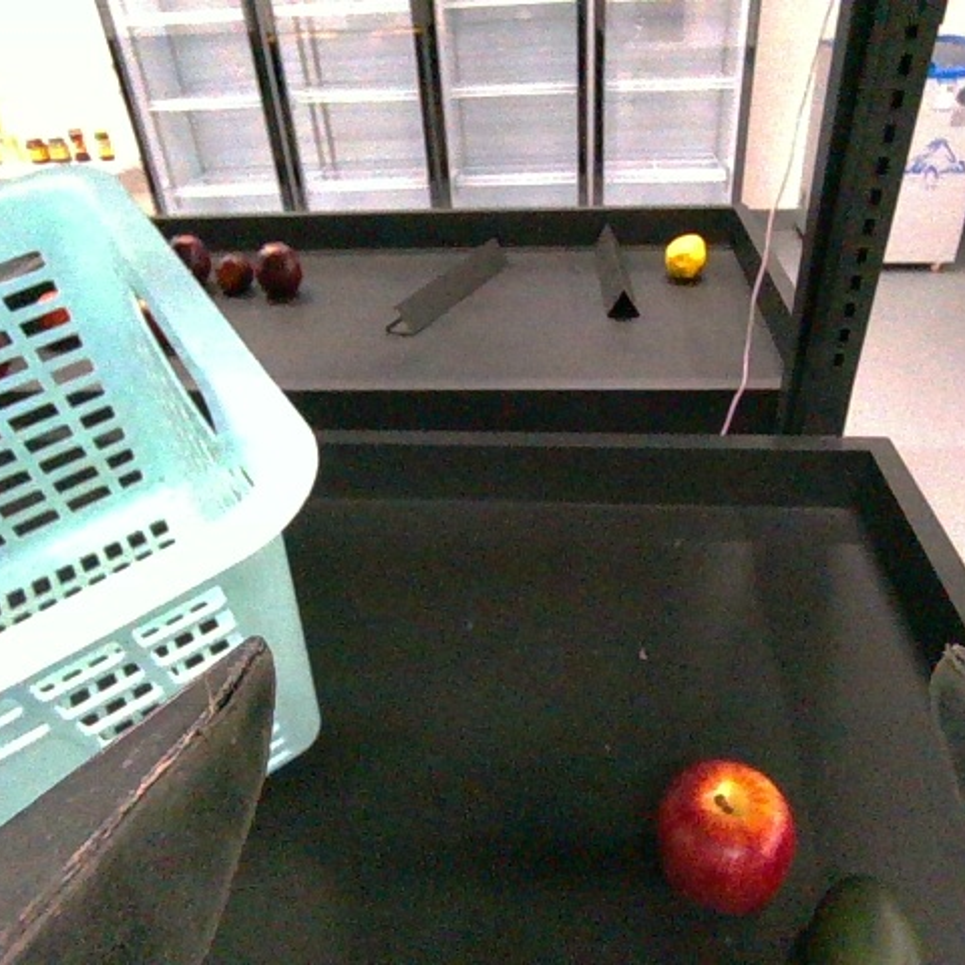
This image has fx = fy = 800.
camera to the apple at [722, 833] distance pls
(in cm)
44

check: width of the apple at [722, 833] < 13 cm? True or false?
True.

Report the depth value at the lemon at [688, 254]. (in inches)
52

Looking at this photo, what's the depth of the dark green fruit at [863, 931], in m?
0.41

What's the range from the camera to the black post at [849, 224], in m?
0.68

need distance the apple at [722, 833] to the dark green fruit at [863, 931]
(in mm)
83

